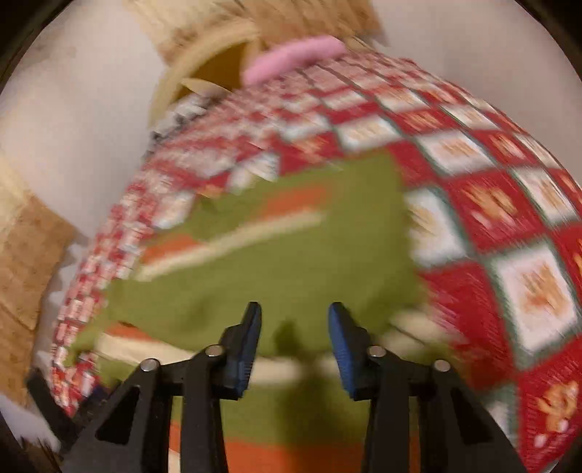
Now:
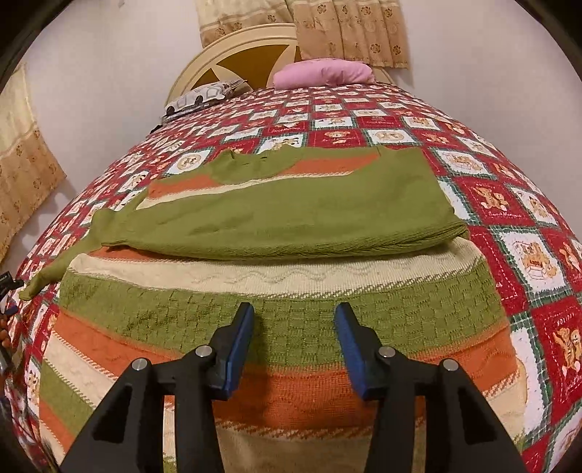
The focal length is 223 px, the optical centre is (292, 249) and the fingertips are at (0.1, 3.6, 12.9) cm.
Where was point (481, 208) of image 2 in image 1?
[476, 226]
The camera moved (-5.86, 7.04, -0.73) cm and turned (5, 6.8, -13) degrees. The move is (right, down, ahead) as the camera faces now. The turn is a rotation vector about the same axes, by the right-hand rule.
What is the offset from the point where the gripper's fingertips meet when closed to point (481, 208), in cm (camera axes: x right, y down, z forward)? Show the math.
Same point in image 1: (476, 226)
Lens distortion: too large to triangulate
Estimated depth ≈ 17.0 cm
Right of the camera ≈ 20.0 cm
Down from the camera ≈ -4.4 cm
From the fingertips = (right, down, depth) − fingertips = (20.0, -4.4, 17.0) − (0.1, 3.6, 12.9) = (19.9, -8.0, 4.1) cm
Between the fingers? no
